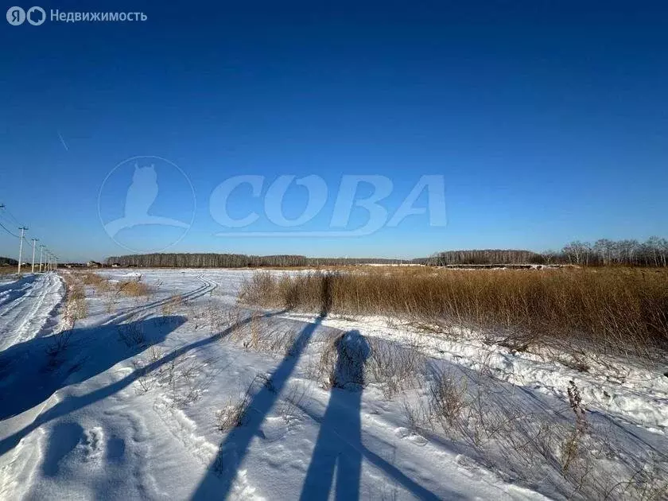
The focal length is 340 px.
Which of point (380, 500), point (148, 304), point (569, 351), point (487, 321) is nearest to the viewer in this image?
point (380, 500)

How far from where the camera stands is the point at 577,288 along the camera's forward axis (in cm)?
797

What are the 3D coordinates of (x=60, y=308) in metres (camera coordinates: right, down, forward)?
(-9.65, 2.06, 11.85)

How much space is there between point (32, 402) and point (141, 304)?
28.5 ft

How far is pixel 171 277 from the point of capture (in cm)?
3641

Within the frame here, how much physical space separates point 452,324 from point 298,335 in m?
3.88

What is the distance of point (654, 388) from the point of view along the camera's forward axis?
4.37 metres

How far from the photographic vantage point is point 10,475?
2.68 metres

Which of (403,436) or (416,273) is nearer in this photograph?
(403,436)

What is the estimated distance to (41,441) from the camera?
3088 mm

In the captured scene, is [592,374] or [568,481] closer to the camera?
[568,481]

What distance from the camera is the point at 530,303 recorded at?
8.55 metres

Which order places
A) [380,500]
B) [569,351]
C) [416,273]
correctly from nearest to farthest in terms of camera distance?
[380,500], [569,351], [416,273]

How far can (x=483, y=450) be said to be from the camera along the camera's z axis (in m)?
2.98

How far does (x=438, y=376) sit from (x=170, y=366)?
407 centimetres

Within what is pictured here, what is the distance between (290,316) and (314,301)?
187 cm

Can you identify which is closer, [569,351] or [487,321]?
[569,351]

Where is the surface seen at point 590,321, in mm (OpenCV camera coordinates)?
(5165, 1433, 6777)

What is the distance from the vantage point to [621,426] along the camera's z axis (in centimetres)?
351

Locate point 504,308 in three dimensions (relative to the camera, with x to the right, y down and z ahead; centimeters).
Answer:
(439, 148, 866)

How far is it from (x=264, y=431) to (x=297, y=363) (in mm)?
2353

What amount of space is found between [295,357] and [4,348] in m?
5.70

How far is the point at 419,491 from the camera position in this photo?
243 cm
